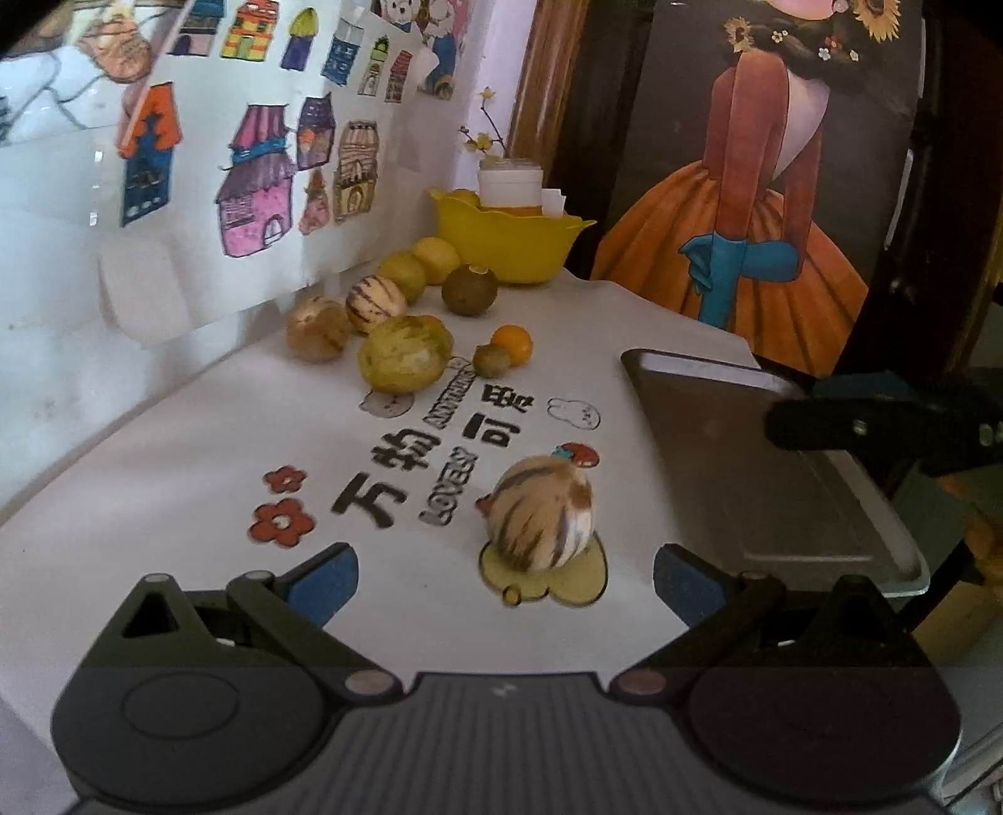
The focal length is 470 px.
Quick check: is the striped melon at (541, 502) less than 70 mm wide?
1. Yes 2. No
Answer: 1. Yes
Should the striped melon go down or up in the frame in order to reach the yellow bowl at (524, 250)?
1. up 2. down
Answer: 1. up
If someone dragged the yellow bowl at (524, 250) to the striped melon, would that drag bring the object closer to the camera or farther from it?
1. farther 2. closer
Answer: 2. closer
